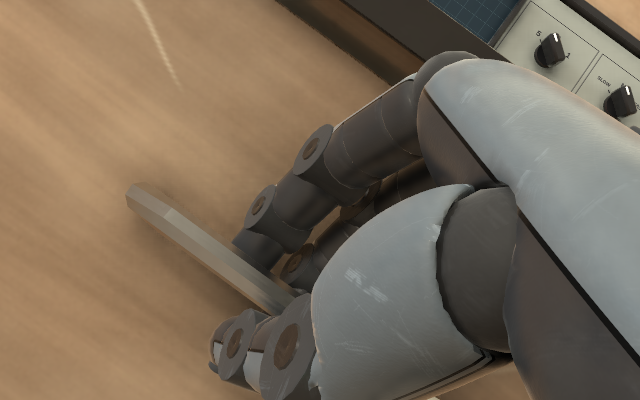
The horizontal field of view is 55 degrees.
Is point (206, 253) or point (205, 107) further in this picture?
point (205, 107)

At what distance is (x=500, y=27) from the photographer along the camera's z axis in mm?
566

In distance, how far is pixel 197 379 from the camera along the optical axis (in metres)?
0.205

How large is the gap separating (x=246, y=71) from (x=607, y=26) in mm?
480

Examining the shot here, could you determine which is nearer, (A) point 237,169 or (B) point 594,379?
(B) point 594,379

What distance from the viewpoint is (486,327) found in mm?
85

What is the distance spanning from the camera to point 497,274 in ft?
0.270

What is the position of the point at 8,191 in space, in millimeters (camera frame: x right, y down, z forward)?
(-105, -3, 207)

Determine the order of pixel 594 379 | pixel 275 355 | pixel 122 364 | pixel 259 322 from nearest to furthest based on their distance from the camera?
pixel 594 379 → pixel 275 355 → pixel 259 322 → pixel 122 364

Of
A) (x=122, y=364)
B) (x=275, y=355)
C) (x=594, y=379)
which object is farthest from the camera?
(x=122, y=364)

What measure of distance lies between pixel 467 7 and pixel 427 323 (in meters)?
0.537

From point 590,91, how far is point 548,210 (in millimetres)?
555

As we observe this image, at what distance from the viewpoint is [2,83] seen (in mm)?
210

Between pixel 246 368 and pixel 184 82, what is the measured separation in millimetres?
113

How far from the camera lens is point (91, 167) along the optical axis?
0.688 ft

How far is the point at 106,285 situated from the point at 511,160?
0.514 ft

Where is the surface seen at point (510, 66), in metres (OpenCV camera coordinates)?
(0.036, -0.025, 0.117)

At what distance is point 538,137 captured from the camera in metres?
0.090

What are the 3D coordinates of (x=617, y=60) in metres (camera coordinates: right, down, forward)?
(0.281, -0.132, 0.580)

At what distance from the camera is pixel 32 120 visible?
0.210 metres

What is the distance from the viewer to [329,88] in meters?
0.219

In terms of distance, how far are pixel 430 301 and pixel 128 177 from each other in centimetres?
14.9

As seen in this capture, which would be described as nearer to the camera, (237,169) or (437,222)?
(437,222)
